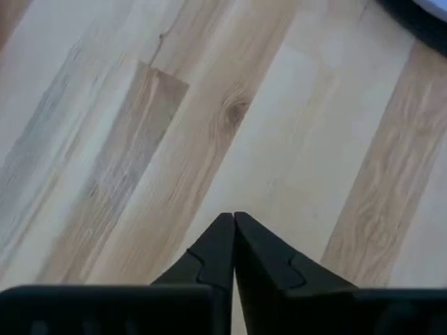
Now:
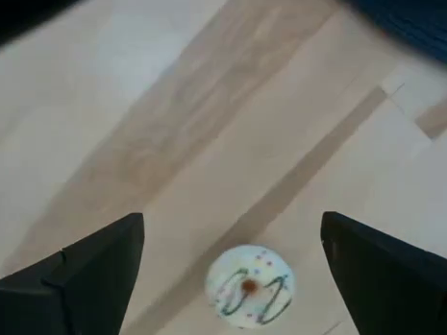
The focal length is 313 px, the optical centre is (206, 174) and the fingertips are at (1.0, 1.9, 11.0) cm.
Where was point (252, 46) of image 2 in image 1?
[422, 114]
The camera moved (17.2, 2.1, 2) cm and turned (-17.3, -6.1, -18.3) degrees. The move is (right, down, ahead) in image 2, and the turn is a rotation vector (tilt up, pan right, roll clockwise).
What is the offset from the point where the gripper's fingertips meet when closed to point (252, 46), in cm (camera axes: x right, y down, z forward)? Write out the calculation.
In image 1: (422, 114)
Lens distortion: small
With the camera's turn undone = (422, 114) rotated by (17.3, 6.1, 18.3) degrees = (521, 91)
Disparity in x = 521 - 252 = 269 px
Pixels from centre = 521 - 206 = 315 px
Depth = (focal length * move right - pixels from centre * move ahead) / disparity = (313 * 17.2 - 315 * 2) / 269 = (5383.6 - 630) / 269 = 4753.6 / 269 = 17.7 cm
Right of the camera = (x - centre x) * depth / focal length = (252 - 206) * 17.7 / 313 = 2.6 cm
Down from the camera = (y - centre y) * depth / focal length = (46 - 174) * 17.7 / 313 = -7.2 cm
From the fingertips = (right, down, depth) - fingertips = (2.6, -7.2, 17.7) - (1.0, 1.9, 11.0) = (1.6, -9.1, 6.7) cm
Between the fingers? no
